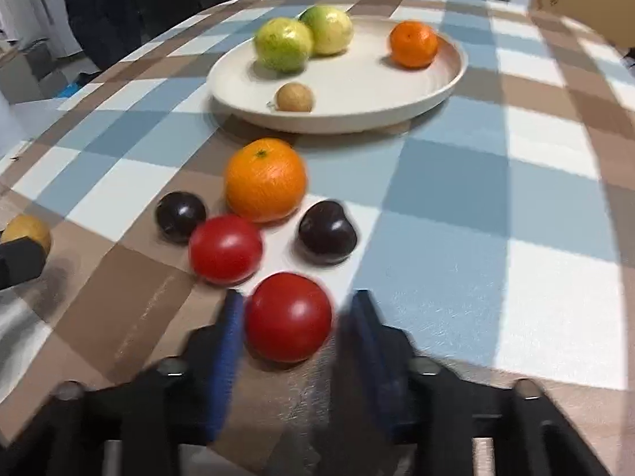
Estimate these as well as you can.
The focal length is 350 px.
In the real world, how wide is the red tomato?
2.9 centimetres.
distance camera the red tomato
10.9 centimetres.
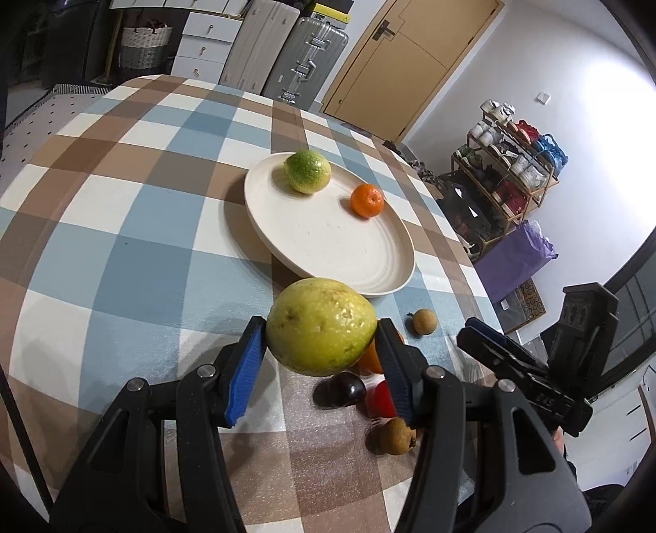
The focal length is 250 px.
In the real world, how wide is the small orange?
4.4 centimetres.
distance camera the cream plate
25.1 centimetres.
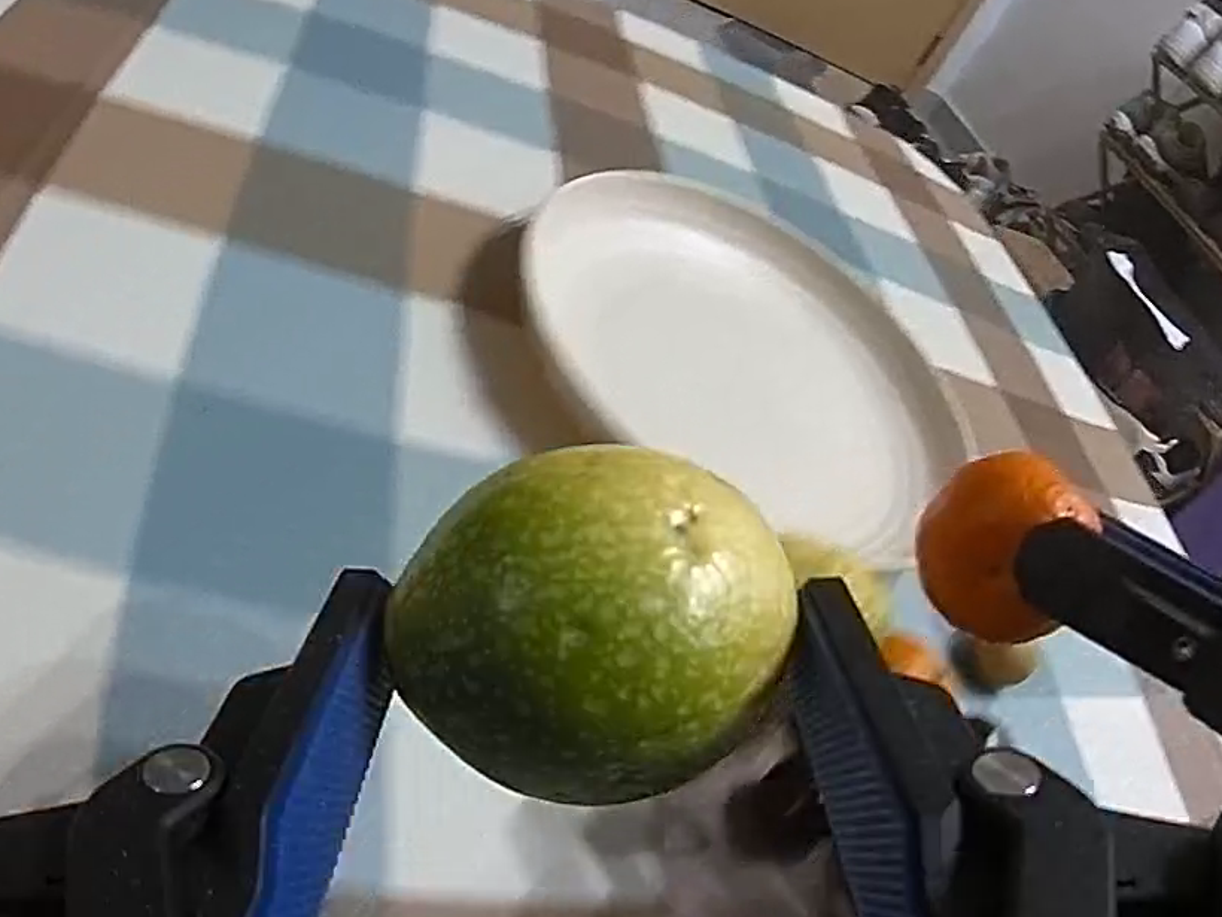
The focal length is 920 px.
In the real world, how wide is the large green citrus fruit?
4.5 centimetres.
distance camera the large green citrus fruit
9.7 centimetres.
